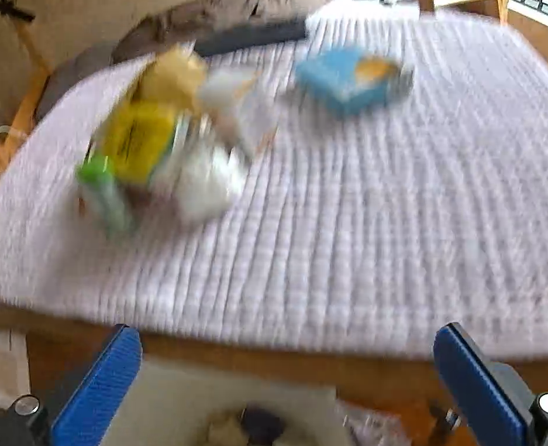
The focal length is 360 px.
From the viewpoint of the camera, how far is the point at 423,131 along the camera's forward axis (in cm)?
23.8

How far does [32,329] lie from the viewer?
221 mm

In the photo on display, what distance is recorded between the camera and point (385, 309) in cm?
16.7

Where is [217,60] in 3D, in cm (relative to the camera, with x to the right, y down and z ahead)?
(-6.6, -18.8, 38.7)

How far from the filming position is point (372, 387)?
5.96 inches

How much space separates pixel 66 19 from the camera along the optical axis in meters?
1.81

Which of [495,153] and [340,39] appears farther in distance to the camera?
[340,39]

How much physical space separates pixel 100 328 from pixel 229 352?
9.3 centimetres

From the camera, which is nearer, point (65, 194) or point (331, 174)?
point (331, 174)

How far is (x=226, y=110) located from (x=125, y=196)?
96 millimetres

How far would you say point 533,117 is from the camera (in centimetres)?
22.2

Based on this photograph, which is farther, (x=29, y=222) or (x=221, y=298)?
(x=29, y=222)

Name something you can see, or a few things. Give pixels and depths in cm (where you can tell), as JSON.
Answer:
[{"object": "crumpled plastic bag", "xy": [378, 434]}, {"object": "blue box", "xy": [349, 77], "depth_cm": 26.7}]

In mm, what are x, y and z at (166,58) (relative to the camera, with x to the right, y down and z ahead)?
(-85, -128, 254)

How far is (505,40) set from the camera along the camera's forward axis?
30.5cm

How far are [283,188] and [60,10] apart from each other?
2.47 m

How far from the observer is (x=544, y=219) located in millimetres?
171

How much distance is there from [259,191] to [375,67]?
14.5 centimetres
